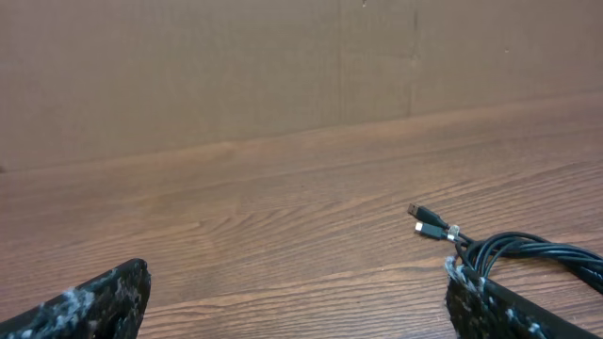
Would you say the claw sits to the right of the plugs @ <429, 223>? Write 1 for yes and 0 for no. 0
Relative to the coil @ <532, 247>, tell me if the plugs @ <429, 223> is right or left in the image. left
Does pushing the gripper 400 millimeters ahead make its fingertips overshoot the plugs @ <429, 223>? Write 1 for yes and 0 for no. 1
